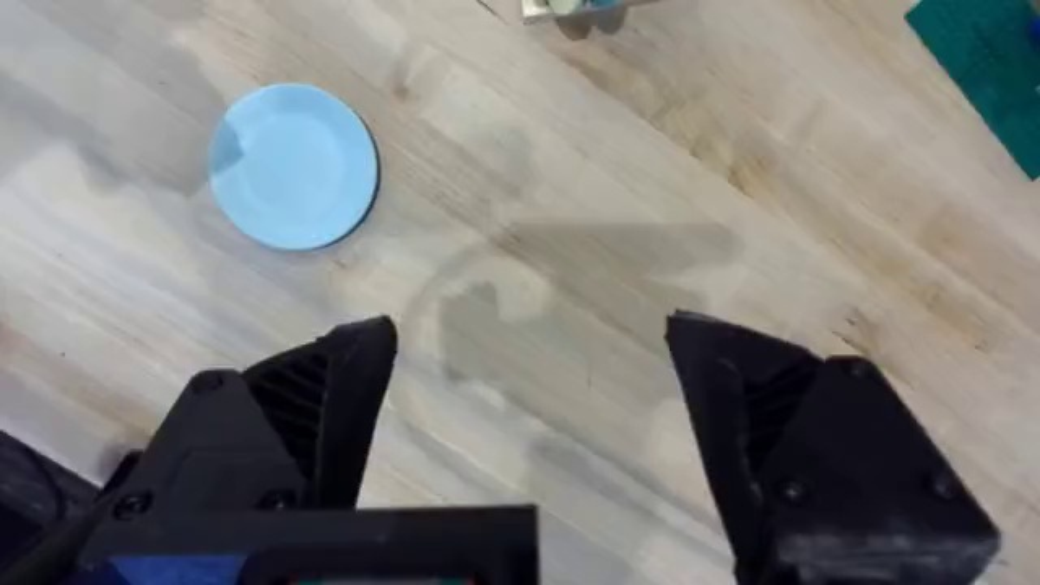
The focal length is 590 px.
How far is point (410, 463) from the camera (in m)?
0.45
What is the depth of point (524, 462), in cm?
45.3
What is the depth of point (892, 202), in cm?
44.7
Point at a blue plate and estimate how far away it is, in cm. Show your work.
Location: (294, 161)
Edge pixels: (208, 167), (377, 167)
Apparent span = 377 - 208 = 169 px
Physical span ~ 11.7 cm
Depth = focal length * physical span / apparent span = 590 * 11.7 / 169 = 40.8 cm
